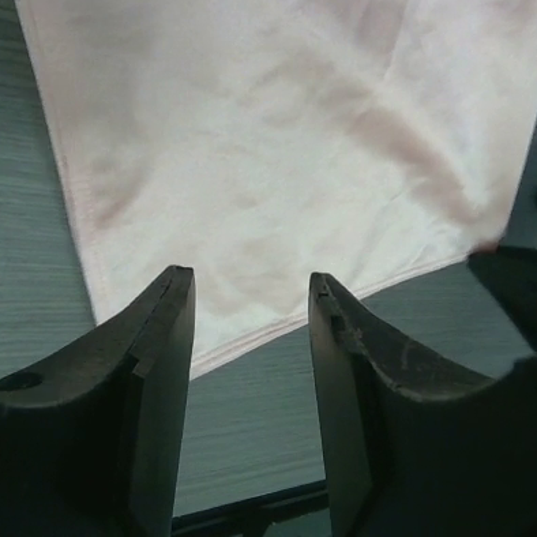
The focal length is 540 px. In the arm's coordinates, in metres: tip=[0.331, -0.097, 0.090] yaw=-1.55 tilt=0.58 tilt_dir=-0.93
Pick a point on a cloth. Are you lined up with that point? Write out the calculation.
Cloth: pixel (292, 74)
Spot straight below the gripper: (156, 167)
Error right in the picture ≈ 0.059 m
Error up in the picture ≈ 0.029 m
Picture right, in the arm's axes = (cos(yaw), sin(yaw)) = (cos(-1.55), sin(-1.55)) = (0.021, -1.000)
Picture up, in the arm's axes = (-sin(yaw), cos(yaw)) = (1.000, 0.021)
Move = error right * picture right + error up * picture up = 0.059 * (0.021, -1.000) + 0.029 * (1.000, 0.021) = (0.030, -0.058) m
Target = tip + move = (0.331, -0.097) + (0.030, -0.058) = (0.361, -0.155) m
Length of the move = sqrt(0.030^2 + (-0.058)^2) = 0.065 m
Lined up (within 0.02 m)? 0.065 >= 0.02, so no
